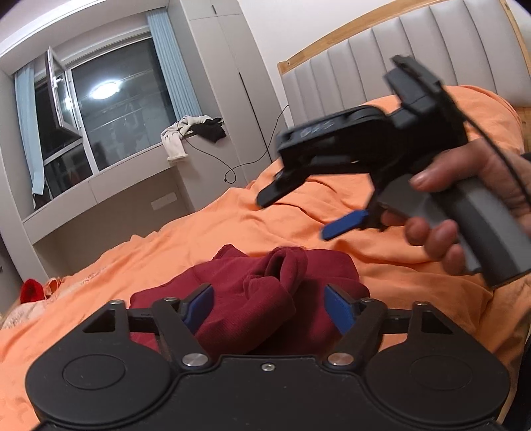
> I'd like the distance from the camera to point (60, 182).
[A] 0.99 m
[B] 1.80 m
B
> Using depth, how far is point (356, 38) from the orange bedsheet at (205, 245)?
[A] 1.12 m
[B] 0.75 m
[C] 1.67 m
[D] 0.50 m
A
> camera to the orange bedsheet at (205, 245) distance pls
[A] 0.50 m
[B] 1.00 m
A
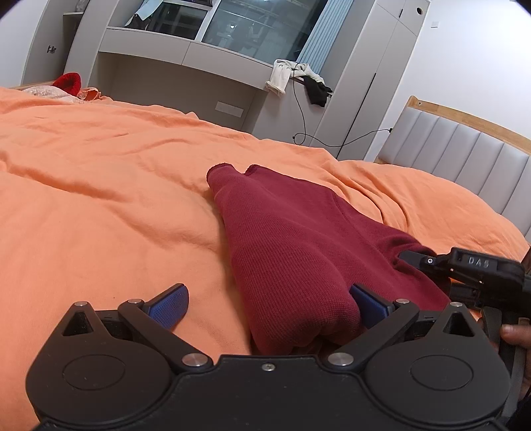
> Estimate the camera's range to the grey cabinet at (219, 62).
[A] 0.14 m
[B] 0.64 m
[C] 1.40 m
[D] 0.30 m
C
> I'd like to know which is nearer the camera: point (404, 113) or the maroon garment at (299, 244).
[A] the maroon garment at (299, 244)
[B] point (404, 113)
A
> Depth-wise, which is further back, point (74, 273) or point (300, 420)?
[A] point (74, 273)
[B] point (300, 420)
A
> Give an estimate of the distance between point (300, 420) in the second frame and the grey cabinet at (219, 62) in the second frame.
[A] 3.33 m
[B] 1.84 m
B
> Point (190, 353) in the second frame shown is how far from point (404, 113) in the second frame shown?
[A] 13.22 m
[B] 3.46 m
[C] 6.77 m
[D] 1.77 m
D
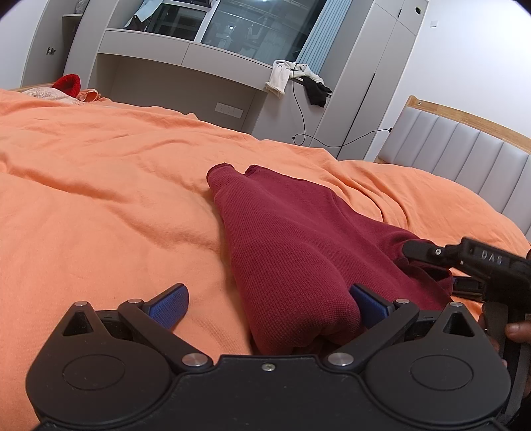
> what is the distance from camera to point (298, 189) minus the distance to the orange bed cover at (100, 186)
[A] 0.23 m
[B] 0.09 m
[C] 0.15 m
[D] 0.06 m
B
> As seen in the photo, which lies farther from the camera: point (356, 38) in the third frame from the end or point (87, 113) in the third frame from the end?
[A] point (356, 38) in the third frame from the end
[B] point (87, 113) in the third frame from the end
B
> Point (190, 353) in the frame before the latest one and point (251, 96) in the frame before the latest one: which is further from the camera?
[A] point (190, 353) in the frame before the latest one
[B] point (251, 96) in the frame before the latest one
B
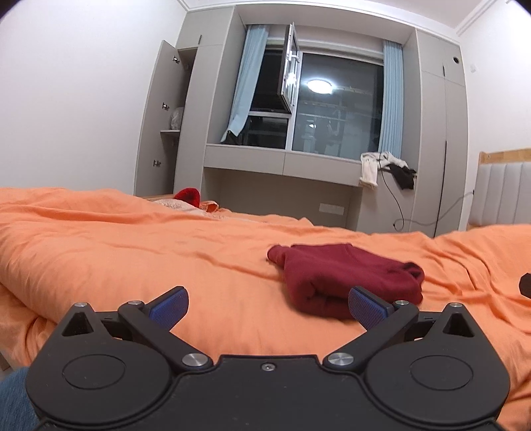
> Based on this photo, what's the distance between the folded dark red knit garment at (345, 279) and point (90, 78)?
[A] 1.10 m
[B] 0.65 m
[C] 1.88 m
C
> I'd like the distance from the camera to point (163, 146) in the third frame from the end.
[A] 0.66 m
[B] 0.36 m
B
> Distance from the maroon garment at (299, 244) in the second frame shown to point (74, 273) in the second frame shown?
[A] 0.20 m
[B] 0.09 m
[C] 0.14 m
C
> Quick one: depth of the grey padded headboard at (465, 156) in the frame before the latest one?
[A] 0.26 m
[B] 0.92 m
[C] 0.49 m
B
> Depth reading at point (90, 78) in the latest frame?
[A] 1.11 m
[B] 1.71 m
A
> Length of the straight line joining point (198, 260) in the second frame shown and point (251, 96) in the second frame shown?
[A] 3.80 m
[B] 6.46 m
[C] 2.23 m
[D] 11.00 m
C
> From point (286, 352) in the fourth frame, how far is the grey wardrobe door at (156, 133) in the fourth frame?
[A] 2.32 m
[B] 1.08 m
A
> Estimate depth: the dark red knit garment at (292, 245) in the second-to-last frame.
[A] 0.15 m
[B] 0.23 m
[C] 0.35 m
A
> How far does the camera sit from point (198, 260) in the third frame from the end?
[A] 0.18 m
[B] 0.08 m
A
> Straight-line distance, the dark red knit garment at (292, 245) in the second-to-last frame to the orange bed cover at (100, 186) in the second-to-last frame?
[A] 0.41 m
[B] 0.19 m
B
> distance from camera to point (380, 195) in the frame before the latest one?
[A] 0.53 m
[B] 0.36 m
A
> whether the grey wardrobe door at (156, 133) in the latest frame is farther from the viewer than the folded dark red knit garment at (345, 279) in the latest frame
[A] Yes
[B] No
A
